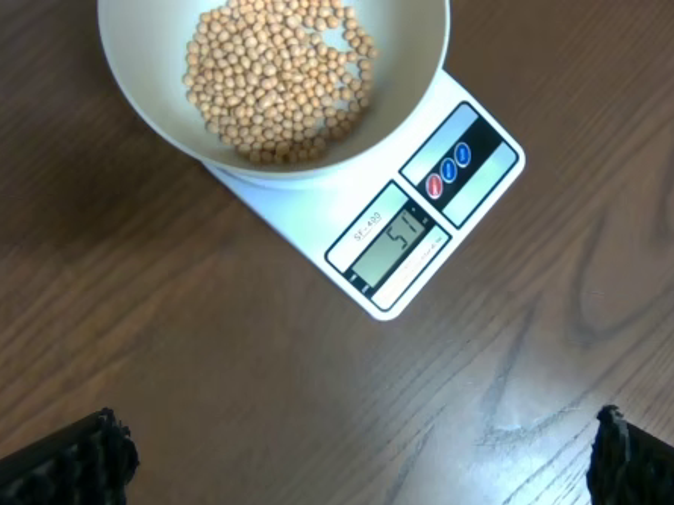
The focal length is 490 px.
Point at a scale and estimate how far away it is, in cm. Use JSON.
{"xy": [380, 225], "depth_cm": 31.5}
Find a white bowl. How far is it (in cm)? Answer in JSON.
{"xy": [147, 28], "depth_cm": 25.4}
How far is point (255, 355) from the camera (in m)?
0.321
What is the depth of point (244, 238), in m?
0.326
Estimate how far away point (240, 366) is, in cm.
31.9
